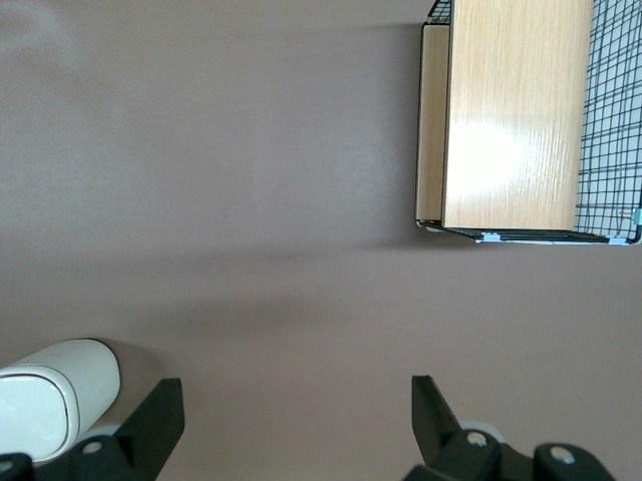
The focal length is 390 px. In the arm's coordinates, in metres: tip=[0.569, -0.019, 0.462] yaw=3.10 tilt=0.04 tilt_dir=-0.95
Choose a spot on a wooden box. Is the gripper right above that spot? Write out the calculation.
Wooden box: pixel (517, 120)
Going straight down, the gripper lands at: (327, 245)
Offset right in the picture ≈ 0.225 m
Offset up in the picture ≈ 0.157 m
Picture right, in the arm's axes = (cos(yaw), sin(yaw)) = (cos(3.10), sin(3.10)) = (-0.999, 0.042)
Picture up, in the arm's axes = (-sin(yaw), cos(yaw)) = (-0.042, -0.999)
Move = offset right × picture right + offset up × picture up = 0.225 × (-0.999, 0.042) + 0.157 × (-0.042, -0.999) = (-0.231, -0.147) m
Target = tip + move = (0.569, -0.019) + (-0.231, -0.147) = (0.338, -0.166) m
Length of the move = √((-0.231)² + (-0.147)²) = 0.274 m
Lined up (within 0.02 m)? 0.274 ≥ 0.02, so no
